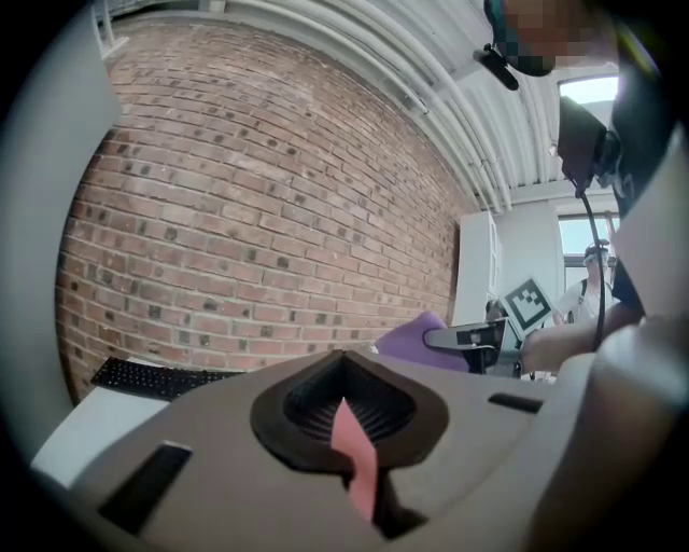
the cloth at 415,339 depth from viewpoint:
24.8 cm
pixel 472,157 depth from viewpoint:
113.7 cm
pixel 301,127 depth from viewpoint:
53.3 cm
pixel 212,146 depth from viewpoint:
37.0 cm
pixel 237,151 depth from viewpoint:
41.8 cm
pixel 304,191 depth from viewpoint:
55.9 cm
